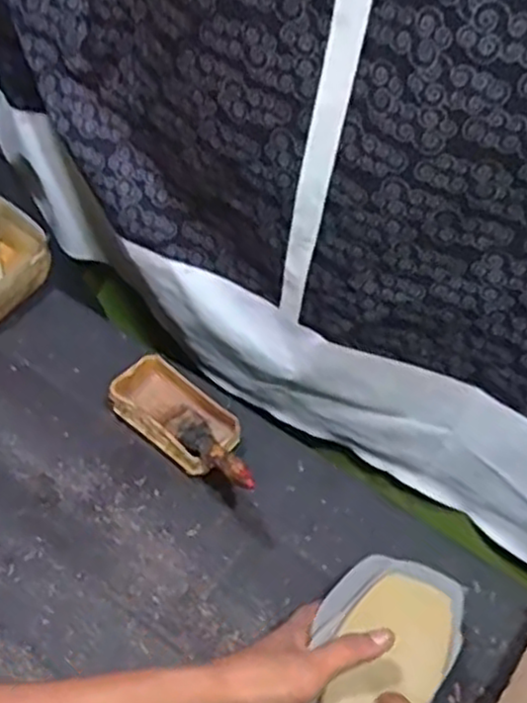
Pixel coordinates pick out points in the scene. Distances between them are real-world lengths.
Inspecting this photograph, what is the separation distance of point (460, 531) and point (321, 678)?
60.4 cm

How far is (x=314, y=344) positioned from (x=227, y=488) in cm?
28.6

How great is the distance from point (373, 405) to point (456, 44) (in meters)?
0.463

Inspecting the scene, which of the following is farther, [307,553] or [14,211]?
[14,211]

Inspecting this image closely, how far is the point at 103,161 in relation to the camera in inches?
36.20

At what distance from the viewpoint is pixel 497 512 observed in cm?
98.8

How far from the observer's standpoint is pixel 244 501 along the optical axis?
0.701m

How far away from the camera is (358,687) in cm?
51.7

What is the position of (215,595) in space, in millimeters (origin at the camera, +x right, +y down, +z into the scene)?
(-46, 232, 669)

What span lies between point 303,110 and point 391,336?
0.898 ft

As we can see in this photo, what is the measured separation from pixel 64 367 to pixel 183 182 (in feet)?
0.878

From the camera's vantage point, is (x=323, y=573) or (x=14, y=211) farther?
(x=14, y=211)

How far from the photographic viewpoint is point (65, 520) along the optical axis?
69.2 centimetres

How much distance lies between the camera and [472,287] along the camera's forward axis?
0.774 m

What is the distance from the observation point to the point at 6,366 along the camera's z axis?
2.571ft

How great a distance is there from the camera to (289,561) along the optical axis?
0.680m

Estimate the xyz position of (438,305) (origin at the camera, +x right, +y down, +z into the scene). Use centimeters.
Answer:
(17.6, -4.3, 80.5)

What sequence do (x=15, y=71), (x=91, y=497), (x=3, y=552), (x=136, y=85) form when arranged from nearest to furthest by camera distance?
(x=3, y=552)
(x=91, y=497)
(x=136, y=85)
(x=15, y=71)

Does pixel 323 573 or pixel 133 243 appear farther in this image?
pixel 133 243

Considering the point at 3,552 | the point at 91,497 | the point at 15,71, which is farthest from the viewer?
the point at 15,71

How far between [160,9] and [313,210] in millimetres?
240

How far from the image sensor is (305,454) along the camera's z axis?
0.737 metres

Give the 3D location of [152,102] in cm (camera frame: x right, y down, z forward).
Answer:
(-12.7, -27.2, 84.6)
